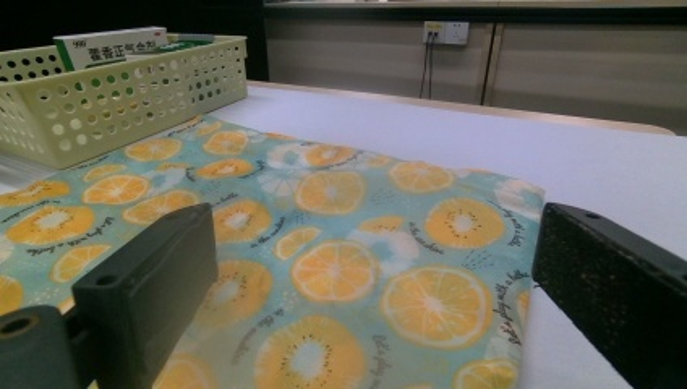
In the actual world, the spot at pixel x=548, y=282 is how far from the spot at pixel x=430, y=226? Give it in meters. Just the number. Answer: 0.132
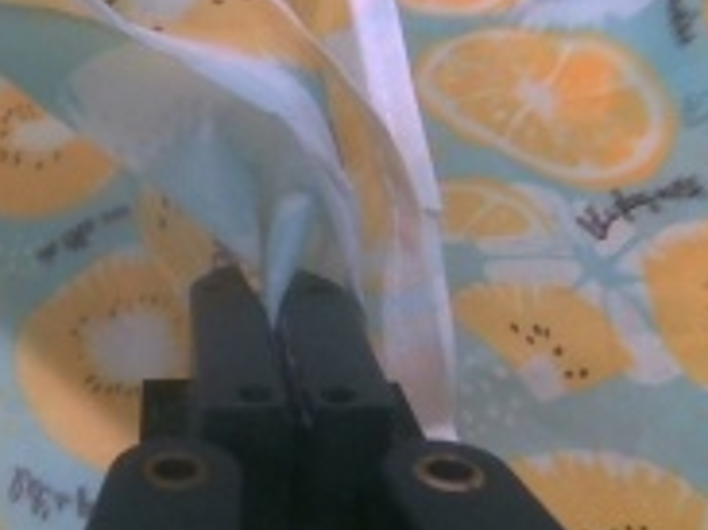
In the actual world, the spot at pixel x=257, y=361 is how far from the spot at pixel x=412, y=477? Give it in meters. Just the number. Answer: 0.022
